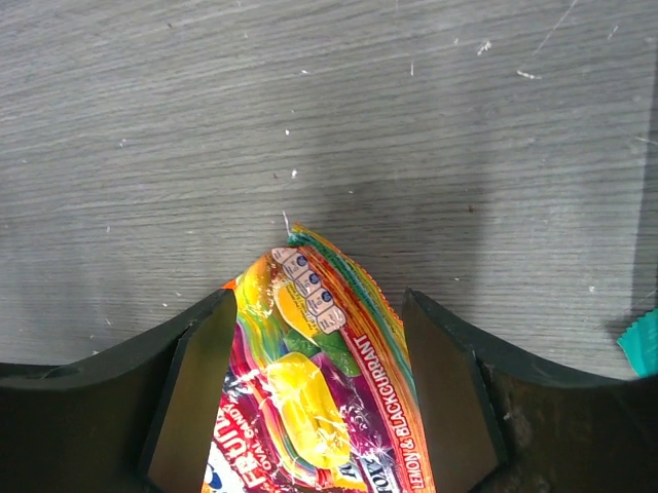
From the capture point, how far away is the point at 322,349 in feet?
0.53

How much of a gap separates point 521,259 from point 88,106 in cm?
21.5

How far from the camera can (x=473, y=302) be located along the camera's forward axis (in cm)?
16.4

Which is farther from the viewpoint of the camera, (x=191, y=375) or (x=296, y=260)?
(x=296, y=260)

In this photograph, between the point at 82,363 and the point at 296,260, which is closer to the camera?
the point at 82,363

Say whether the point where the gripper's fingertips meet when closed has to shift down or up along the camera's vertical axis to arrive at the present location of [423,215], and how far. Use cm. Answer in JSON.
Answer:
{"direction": "up", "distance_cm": 3.2}

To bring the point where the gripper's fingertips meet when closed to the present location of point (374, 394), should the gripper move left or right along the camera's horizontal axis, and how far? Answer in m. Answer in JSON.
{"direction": "right", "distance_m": 0.022}

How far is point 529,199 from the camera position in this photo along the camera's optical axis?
5.86 inches

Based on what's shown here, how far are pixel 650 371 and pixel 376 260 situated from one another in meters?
0.11

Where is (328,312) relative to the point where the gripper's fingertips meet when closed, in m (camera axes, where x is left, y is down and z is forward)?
(-0.004, 0.006, 0.009)

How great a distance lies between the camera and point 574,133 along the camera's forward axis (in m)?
0.14

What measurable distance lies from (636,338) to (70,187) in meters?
0.27

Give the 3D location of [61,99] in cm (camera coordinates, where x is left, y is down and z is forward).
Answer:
(13.6, -7.9, 20.8)

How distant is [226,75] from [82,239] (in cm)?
12.6

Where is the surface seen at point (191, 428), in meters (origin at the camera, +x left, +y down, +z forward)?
(0.034, 0.046, 0.103)

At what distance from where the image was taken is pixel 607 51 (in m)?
0.13

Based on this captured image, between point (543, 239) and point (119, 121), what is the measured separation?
199 millimetres

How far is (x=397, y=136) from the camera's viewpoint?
0.521 ft

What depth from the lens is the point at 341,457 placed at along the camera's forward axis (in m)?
0.17

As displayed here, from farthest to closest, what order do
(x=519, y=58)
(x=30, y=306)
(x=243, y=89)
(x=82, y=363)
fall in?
(x=30, y=306) > (x=243, y=89) > (x=519, y=58) > (x=82, y=363)

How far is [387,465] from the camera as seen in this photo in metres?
0.16

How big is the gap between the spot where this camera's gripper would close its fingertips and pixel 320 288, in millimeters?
11

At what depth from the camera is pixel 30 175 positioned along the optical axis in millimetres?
227

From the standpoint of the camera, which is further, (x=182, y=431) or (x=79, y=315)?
(x=79, y=315)

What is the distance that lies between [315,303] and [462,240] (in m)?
0.06

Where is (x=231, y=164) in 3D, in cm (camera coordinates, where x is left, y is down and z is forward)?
(4.2, -4.0, 18.5)

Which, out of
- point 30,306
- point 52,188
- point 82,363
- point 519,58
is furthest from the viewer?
point 30,306
